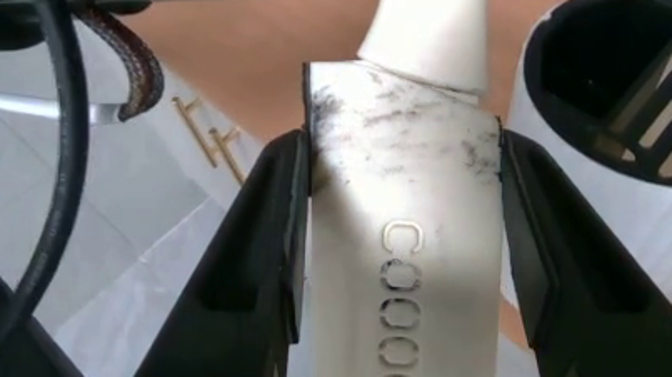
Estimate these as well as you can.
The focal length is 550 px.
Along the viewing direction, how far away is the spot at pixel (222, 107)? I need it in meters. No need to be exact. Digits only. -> 0.57
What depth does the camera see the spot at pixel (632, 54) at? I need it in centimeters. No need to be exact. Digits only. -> 28
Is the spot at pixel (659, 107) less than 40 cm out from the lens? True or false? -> true
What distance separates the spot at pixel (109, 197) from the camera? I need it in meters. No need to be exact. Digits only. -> 1.20
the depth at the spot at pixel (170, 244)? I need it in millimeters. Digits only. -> 1415
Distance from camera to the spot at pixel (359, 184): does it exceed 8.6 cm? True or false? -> true
